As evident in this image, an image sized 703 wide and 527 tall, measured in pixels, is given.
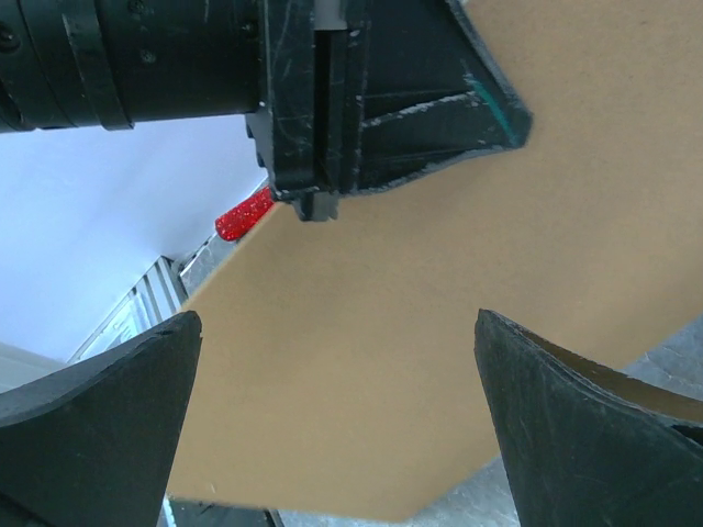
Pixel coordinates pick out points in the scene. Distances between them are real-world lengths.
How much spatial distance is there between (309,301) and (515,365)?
4.33 inches

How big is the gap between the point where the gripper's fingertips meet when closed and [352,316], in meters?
0.074

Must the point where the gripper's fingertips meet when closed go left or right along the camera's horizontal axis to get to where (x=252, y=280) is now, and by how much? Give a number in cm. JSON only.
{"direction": "left", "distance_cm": 3.5}

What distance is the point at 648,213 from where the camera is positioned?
0.797 ft

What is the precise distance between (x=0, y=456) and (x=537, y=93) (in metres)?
0.184

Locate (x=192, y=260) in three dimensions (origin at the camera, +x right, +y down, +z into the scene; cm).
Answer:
(-24.8, -0.4, 73.4)

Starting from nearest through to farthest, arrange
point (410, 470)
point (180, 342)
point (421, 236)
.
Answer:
1. point (180, 342)
2. point (421, 236)
3. point (410, 470)

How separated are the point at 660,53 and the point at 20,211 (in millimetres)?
721

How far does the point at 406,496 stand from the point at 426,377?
0.553 feet

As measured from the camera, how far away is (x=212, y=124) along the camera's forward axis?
0.690 meters

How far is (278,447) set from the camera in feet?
0.898

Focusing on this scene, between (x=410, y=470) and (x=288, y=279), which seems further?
(x=410, y=470)

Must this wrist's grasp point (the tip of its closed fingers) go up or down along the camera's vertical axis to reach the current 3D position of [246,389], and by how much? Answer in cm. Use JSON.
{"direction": "down", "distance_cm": 4.4}

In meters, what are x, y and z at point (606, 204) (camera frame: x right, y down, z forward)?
(0.121, -0.028, 0.228)

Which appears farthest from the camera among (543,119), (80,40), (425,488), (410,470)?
(425,488)

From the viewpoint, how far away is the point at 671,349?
355 mm

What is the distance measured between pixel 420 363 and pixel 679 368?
218 mm

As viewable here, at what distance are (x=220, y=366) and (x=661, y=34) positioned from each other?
222 mm

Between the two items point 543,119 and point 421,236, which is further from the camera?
point 421,236

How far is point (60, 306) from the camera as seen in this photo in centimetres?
74.5

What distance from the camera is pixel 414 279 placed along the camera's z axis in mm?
220

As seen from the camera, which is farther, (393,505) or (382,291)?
(393,505)

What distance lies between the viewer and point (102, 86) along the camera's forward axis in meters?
0.104

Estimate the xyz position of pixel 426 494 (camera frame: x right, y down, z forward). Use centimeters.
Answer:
(6.3, 19.5, 40.0)

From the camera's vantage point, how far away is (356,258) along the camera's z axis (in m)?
0.200

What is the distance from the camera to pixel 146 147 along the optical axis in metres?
0.661

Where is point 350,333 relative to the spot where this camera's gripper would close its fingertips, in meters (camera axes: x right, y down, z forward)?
(0.005, 0.016, 0.080)
